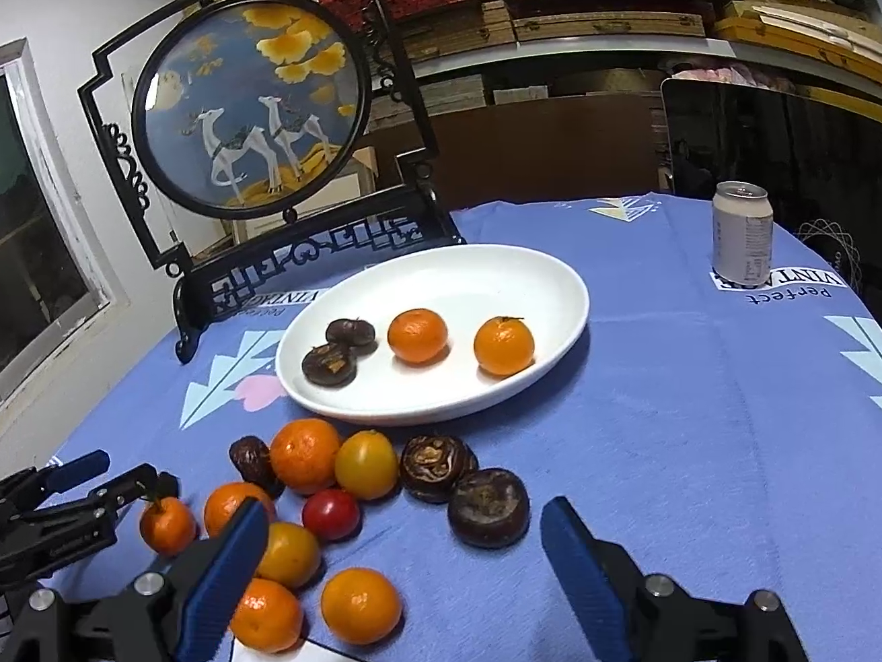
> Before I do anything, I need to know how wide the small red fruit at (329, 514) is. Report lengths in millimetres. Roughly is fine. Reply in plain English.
My estimate is 32 millimetres.
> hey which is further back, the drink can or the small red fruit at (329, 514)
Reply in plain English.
My answer is the drink can.
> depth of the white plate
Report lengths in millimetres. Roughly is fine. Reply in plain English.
Somewhere near 392 millimetres.
